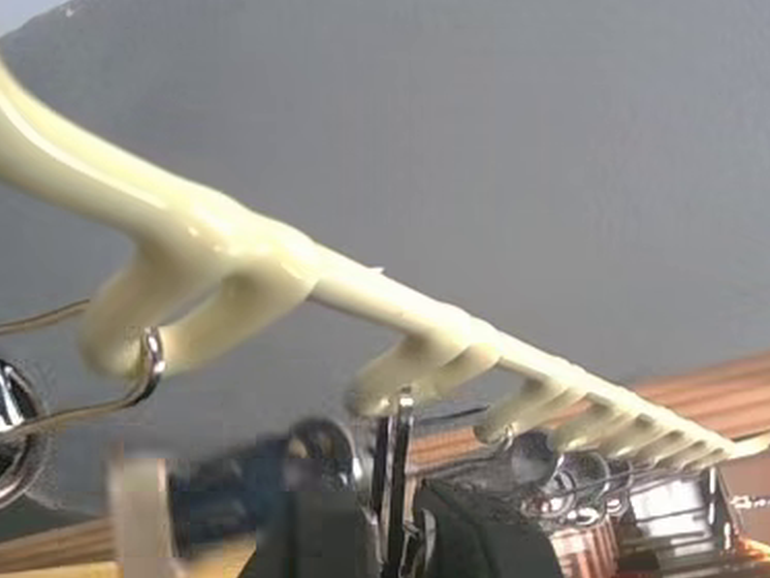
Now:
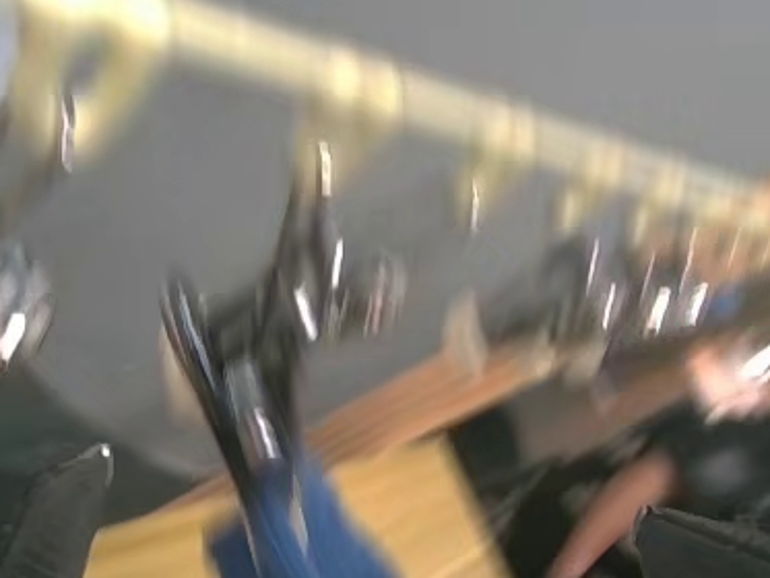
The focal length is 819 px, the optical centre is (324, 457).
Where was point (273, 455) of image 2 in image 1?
moved
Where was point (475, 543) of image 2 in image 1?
out of view
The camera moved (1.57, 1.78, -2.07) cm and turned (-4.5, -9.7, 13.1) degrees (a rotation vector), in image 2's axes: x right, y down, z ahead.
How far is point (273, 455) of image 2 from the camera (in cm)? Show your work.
In image 1: it moved, so can't triangulate
Estimated depth ≈ 13.5 cm
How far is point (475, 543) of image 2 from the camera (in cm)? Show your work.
In image 1: out of view, so can't triangulate
Estimated depth ≈ 64.0 cm
